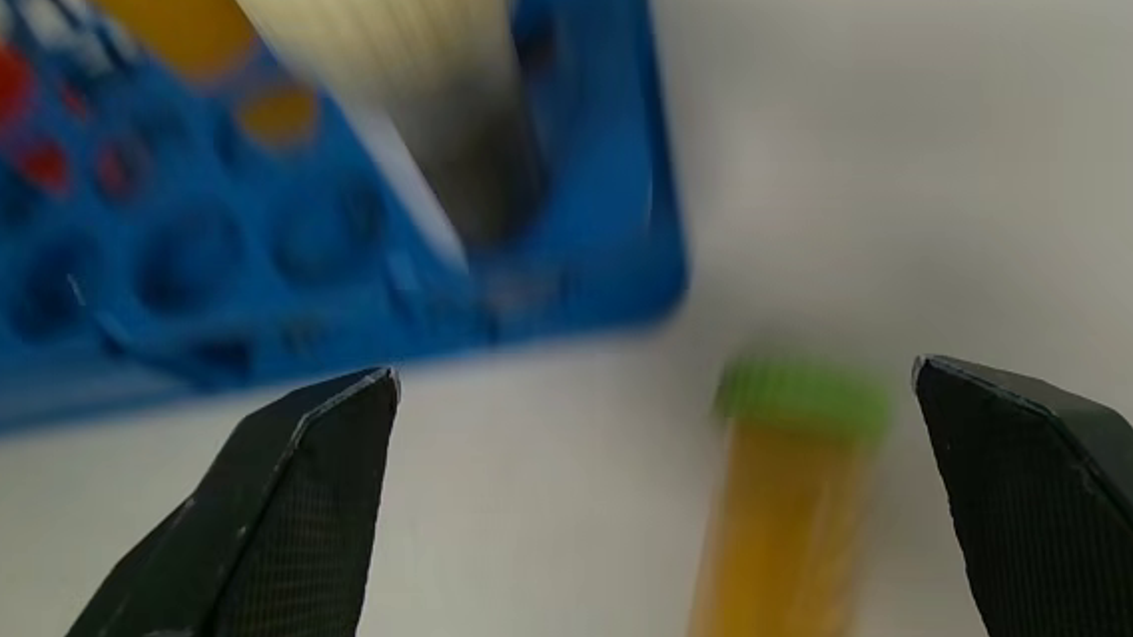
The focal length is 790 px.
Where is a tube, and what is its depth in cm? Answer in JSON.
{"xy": [776, 600], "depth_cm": 15.9}
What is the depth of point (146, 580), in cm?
5.8
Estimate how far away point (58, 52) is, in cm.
21.2
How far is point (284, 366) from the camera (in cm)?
20.1
